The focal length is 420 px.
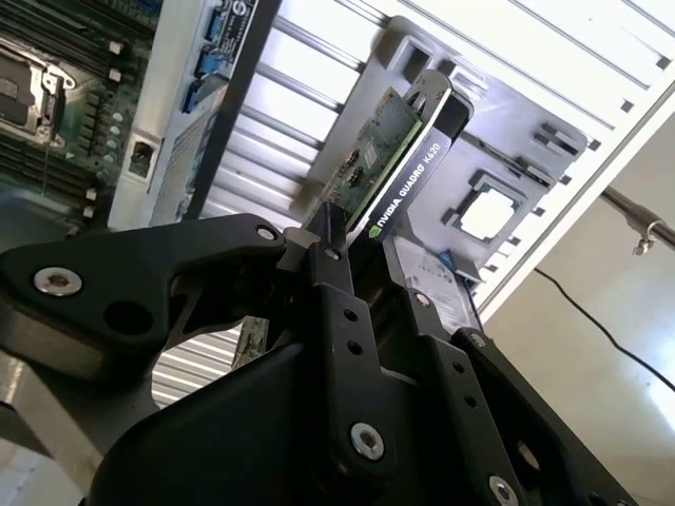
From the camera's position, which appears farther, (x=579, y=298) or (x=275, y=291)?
(x=579, y=298)

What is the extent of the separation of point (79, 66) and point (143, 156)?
18.1 centimetres

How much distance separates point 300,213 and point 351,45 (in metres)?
0.164

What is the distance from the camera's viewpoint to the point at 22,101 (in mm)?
348

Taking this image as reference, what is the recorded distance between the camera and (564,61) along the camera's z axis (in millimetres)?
357

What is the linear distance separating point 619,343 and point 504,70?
1798mm

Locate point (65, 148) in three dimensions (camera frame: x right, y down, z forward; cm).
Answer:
(-24.3, -9.4, 37.1)

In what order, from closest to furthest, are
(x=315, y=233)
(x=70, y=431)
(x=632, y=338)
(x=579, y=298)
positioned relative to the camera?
(x=70, y=431) → (x=315, y=233) → (x=579, y=298) → (x=632, y=338)

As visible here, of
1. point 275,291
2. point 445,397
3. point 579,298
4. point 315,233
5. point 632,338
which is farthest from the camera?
point 632,338

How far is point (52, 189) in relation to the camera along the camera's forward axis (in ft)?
1.287

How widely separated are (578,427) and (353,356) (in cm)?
240.0

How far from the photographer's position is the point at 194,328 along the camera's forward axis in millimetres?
97

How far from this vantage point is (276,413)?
0.225 feet

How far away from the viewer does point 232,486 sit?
0.180ft

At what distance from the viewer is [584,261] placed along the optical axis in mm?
1508

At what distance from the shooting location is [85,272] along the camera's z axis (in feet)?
0.226

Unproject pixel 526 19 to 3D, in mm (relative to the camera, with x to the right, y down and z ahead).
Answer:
(157, -192, 341)

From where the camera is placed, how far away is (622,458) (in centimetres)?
214.6

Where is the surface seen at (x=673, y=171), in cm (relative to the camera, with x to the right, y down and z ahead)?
(107.1, -25.7, 131.1)

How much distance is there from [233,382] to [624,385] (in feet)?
7.521

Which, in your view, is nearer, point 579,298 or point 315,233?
point 315,233

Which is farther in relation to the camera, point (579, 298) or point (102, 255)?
point (579, 298)

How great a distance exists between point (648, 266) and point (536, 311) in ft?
1.408
